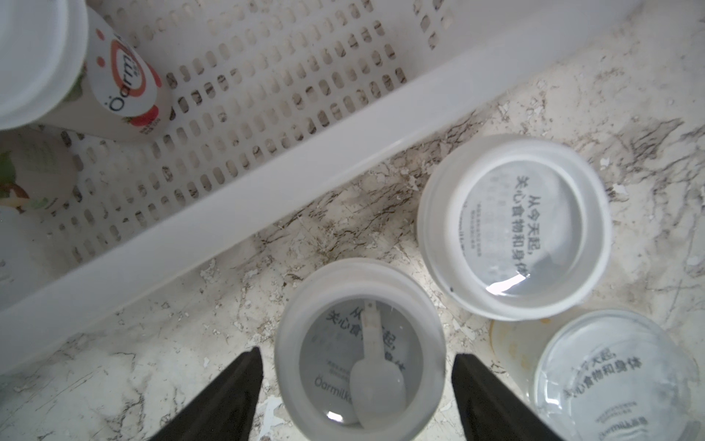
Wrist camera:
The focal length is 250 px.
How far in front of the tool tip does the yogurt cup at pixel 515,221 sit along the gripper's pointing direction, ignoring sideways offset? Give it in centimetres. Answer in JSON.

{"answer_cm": 2.0}

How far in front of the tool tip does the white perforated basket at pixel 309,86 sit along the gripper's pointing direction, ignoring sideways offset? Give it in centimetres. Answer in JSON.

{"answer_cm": 12.3}

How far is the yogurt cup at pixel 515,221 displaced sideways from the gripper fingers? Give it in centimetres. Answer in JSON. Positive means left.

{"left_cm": -5.9}

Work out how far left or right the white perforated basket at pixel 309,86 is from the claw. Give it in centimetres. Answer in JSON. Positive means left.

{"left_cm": 3.1}

